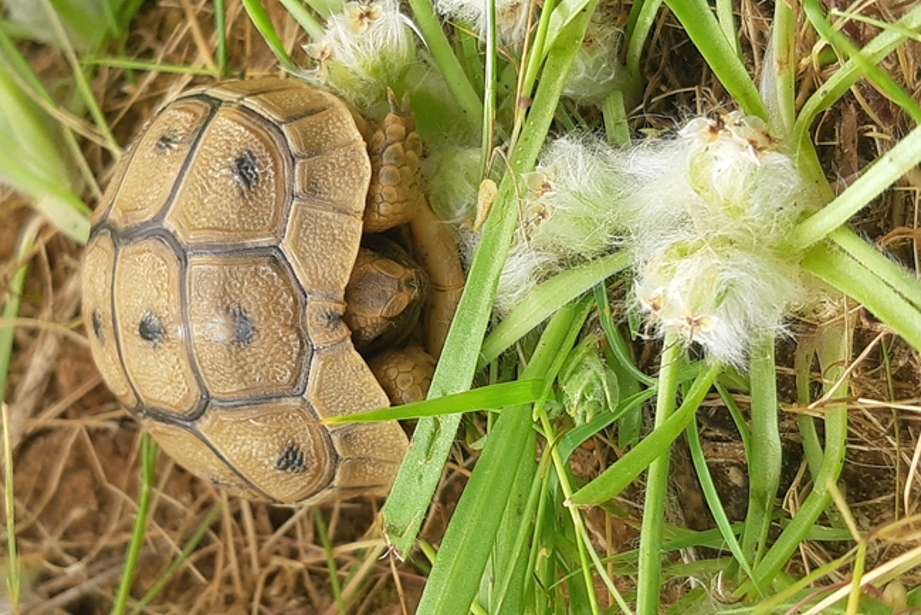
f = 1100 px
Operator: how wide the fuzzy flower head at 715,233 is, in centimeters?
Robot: 1.4
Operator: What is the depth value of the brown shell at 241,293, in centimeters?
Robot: 11.2
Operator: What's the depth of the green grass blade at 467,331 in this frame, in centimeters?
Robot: 10.3
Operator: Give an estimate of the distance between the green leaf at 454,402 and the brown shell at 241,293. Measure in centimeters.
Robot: 2.7
